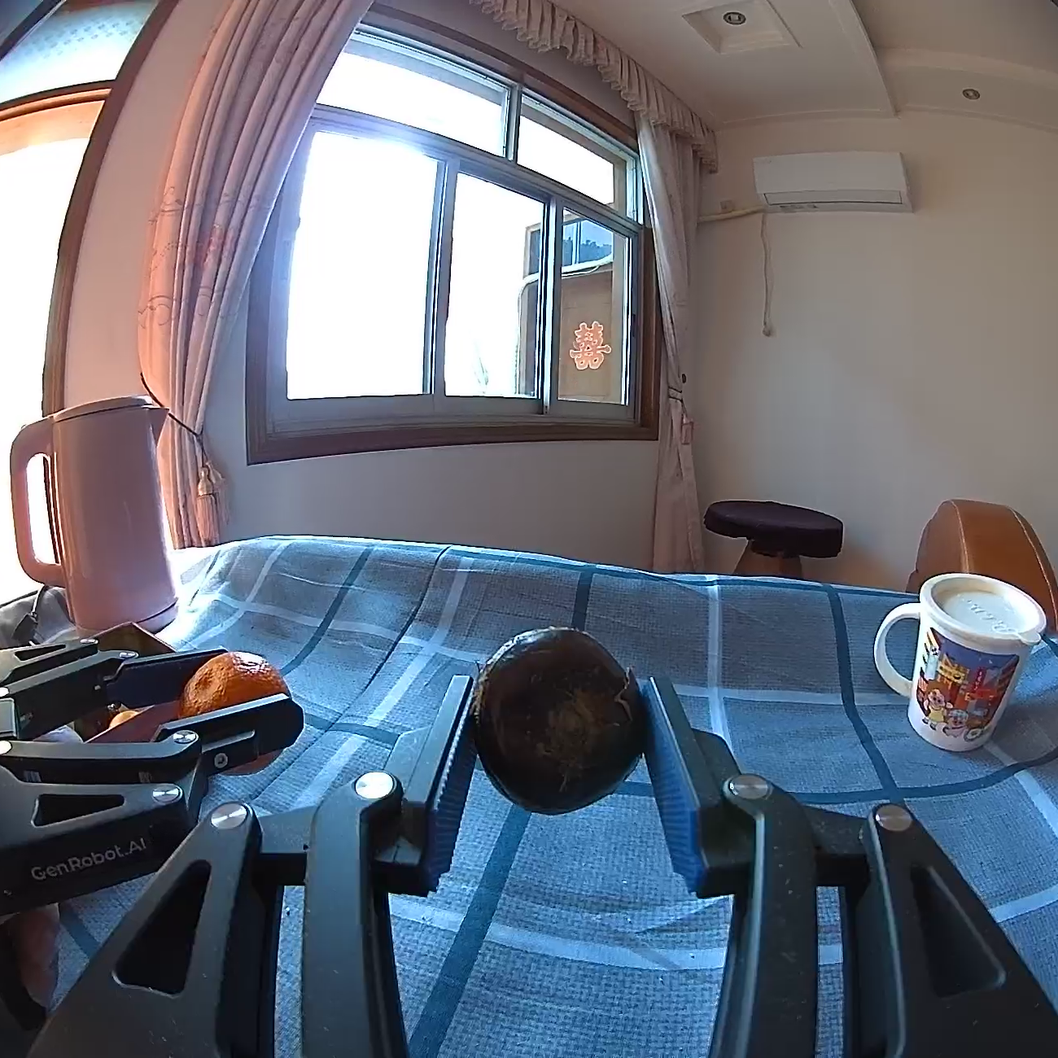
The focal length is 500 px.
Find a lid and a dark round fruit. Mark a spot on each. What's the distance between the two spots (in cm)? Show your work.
Lid: pixel (973, 604), depth ~ 25.2 cm
Dark round fruit: pixel (557, 714), depth ~ 10.4 cm
Difference in the image plane ~ 28.4 cm
Depth difference = 25.2 - 10.4 = 14.8 cm
Straight-line distance = sqrt(difference in the image plane**2 + depth difference**2) = sqrt(28.4**2 + 14.8**2) = 32.0 cm
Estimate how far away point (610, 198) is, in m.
2.016
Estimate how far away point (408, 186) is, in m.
1.223
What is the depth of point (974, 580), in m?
0.268
